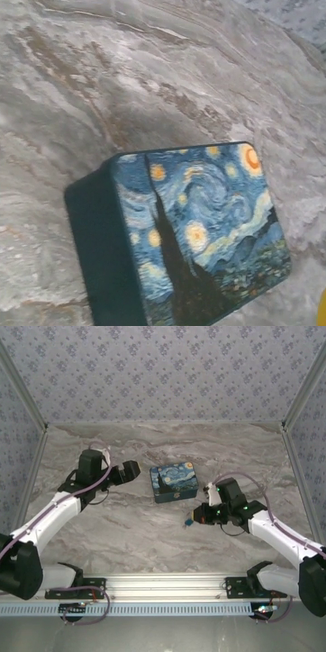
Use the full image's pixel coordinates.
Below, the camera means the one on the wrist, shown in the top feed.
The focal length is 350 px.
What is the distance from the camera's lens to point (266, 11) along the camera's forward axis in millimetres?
662

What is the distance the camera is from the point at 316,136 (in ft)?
2.051

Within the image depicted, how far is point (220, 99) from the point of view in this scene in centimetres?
47.1

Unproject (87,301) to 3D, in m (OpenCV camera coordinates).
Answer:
(-0.059, 0.108, 0.266)

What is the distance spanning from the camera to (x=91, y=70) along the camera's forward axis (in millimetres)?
341

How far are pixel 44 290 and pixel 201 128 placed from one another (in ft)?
0.845

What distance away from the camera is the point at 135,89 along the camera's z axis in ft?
1.224

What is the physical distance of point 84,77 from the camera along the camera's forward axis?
1.094 ft

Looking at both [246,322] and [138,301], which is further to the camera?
[246,322]

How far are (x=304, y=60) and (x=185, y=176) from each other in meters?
0.534

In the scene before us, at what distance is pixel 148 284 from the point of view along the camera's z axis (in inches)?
8.62

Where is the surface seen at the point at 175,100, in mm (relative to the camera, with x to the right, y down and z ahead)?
(13, -71, 409)

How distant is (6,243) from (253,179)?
0.216m

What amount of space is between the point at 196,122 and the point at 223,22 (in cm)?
20.5

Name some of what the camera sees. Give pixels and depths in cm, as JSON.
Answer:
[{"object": "painted box", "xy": [203, 238], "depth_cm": 26.2}]

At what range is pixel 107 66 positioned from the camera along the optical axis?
35.7 centimetres

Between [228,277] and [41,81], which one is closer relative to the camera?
[228,277]

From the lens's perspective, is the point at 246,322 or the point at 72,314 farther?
the point at 246,322
